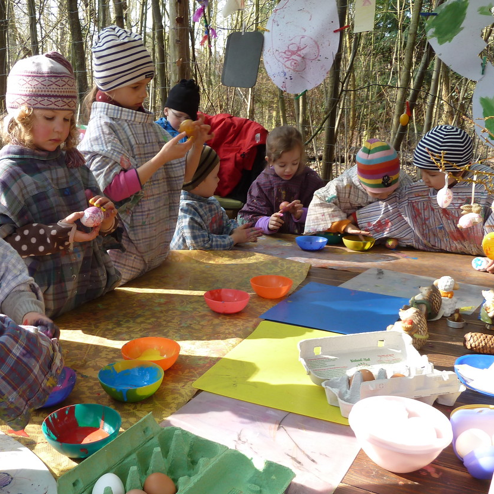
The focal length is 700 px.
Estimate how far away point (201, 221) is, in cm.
227.7
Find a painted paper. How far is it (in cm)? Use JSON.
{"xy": [462, 31], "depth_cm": 224.5}
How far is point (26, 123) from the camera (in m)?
1.57
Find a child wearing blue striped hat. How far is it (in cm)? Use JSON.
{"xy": [135, 151], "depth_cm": 191.2}
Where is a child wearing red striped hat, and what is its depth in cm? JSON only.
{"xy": [51, 186], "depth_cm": 162.8}
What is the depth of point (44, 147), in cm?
159.9
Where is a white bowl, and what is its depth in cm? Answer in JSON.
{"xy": [400, 431], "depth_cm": 110.1}
